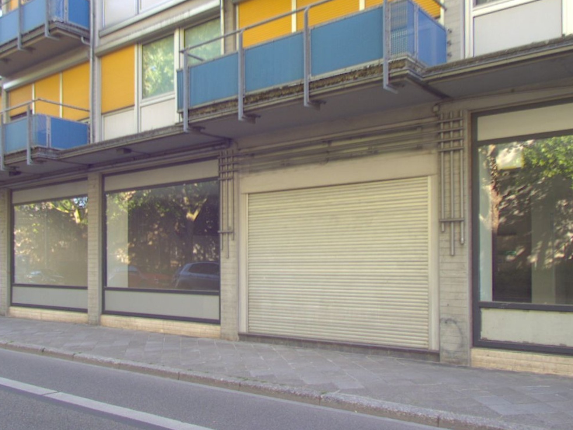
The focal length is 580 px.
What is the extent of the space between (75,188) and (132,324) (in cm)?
369

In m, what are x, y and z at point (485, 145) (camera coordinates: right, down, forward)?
(2.68, -0.91, 8.51)

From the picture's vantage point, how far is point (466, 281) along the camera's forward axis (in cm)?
816

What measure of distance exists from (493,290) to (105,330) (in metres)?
7.74

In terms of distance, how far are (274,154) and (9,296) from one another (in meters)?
9.27

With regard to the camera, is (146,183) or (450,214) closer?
(450,214)

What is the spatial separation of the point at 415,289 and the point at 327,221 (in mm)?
1741

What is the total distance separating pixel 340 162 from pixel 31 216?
33.1 feet

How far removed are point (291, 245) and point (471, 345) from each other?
10.4 feet

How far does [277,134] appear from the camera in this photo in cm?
1000

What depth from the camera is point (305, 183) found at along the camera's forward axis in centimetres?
976

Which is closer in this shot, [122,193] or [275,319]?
[275,319]

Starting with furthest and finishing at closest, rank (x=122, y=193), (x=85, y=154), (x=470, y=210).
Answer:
(x=122, y=193) → (x=85, y=154) → (x=470, y=210)

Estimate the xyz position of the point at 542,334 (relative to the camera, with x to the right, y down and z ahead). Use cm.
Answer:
(316, 146, 769)

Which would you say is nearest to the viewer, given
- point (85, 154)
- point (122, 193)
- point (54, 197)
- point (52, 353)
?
point (52, 353)

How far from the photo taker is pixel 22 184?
14.3 meters

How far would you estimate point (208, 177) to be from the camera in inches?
433

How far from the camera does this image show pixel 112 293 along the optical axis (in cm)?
1242

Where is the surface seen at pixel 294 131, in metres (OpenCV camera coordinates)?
(0.11, -1.33, 9.85)

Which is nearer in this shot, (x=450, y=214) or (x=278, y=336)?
(x=450, y=214)

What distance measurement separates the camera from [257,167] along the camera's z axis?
33.8 feet

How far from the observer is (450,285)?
8.24 meters

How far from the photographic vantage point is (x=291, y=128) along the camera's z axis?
986 cm
